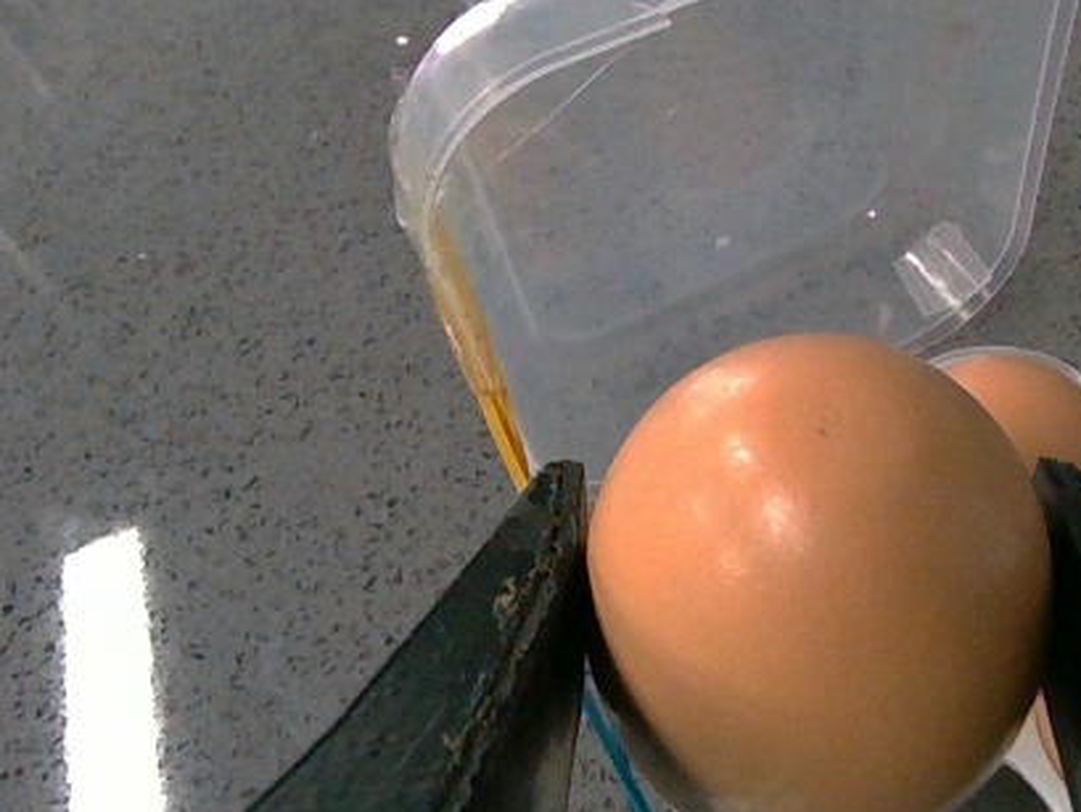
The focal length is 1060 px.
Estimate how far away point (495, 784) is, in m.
0.07
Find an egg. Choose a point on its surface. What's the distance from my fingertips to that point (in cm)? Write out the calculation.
Where the fingertips would meet: at (781, 499), depth ≈ 10.0 cm
Egg: at (818, 548), depth ≈ 8.1 cm
Ahead = object depth − fingertip depth = 8.1 − 10.0 = -1.9 cm
Right of the fingertips ≈ 0.1 cm
Down from the fingertips ≈ 0.0 cm
Total distance = √(ahead² + right² + down²) = √((-1.9)² + 0.1² + 0.0²) = 1.9 cm
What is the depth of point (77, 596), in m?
0.24
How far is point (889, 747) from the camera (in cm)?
8.0
